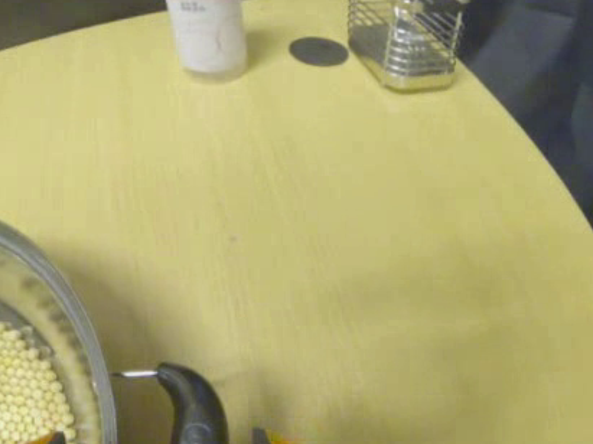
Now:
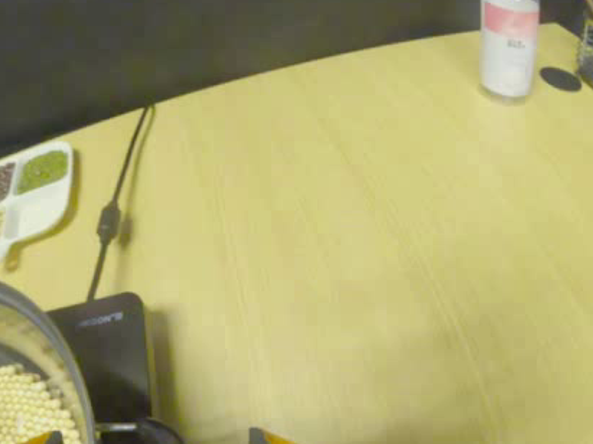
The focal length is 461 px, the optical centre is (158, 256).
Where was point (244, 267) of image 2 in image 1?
[234, 212]
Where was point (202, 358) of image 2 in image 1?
[194, 304]
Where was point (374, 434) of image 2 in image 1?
[376, 386]
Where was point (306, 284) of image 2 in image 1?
[300, 232]
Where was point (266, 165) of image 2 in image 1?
[252, 111]
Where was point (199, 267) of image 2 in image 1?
[186, 210]
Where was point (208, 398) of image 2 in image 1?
[203, 347]
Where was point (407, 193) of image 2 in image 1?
[397, 151]
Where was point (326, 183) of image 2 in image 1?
[316, 134]
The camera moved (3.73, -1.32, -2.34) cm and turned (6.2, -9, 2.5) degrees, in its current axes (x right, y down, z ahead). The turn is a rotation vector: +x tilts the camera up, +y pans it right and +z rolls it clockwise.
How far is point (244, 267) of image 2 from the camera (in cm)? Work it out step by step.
In image 1: (234, 212)
Lens distortion: too large to triangulate
Estimated depth ≈ 31.7 cm
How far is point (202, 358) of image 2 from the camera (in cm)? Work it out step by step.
In image 1: (194, 304)
Lens distortion: too large to triangulate
Estimated depth ≈ 28.2 cm
